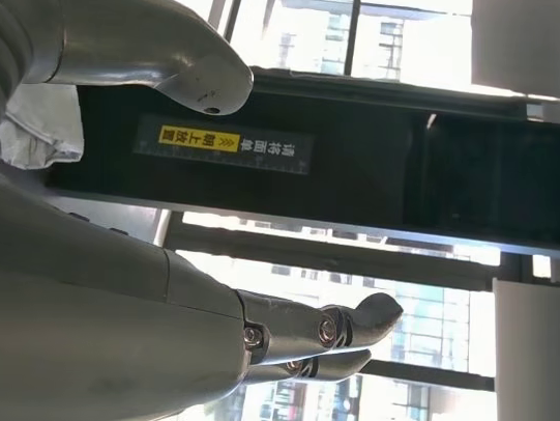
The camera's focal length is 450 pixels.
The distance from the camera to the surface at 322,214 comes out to 44 centimeters.
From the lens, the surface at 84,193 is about 49 centimeters away.
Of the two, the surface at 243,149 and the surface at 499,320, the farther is the surface at 499,320.
